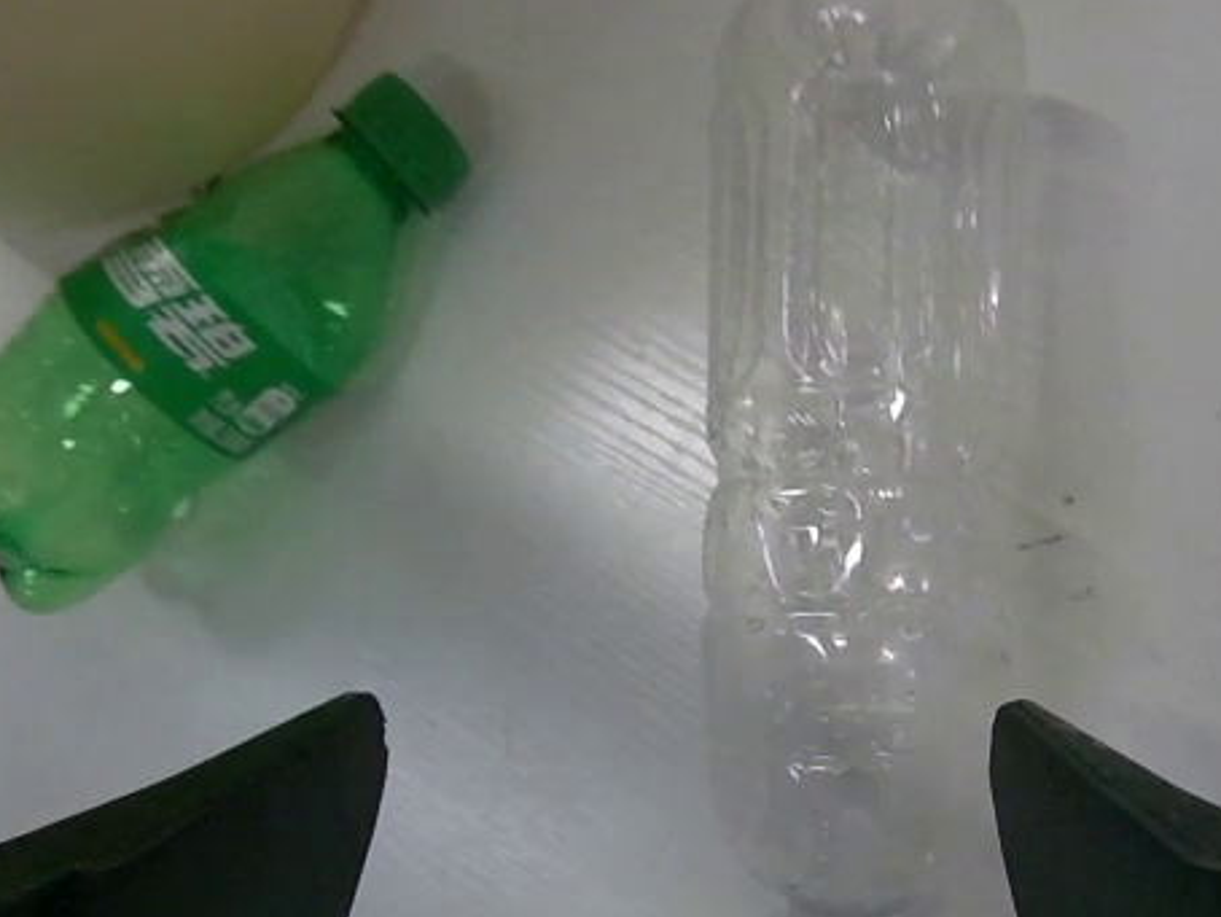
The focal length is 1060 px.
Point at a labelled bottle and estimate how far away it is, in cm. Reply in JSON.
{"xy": [870, 82], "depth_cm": 23.5}
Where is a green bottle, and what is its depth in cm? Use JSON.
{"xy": [194, 340], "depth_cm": 24.3}
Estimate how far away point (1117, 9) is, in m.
0.235
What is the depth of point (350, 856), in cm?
13.7
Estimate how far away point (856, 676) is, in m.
0.226
